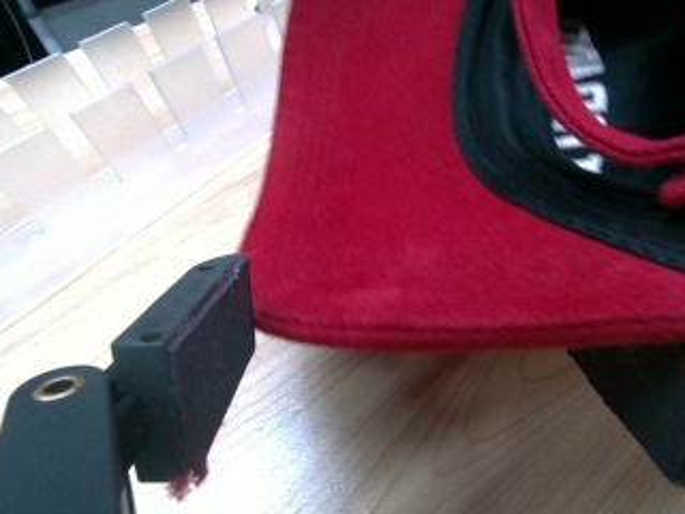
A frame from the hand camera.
### Which one is more distant from the lens: pixel (110, 163) or pixel (73, 76)?
Pixel (73, 76)

### How far is pixel (153, 367) from me, looking through this camera, in mm? Roughly is fine.
Approx. 67 millimeters

### What's the z-distance of pixel (13, 200) from the camera, in mm? Roughly is fine.
Approx. 192 millimeters

### which is nearer, pixel (11, 174) or pixel (86, 273)
Pixel (11, 174)

### Pixel (454, 356) is how far from the camera, in mm? Roughly is fine.
Approx. 168 millimeters

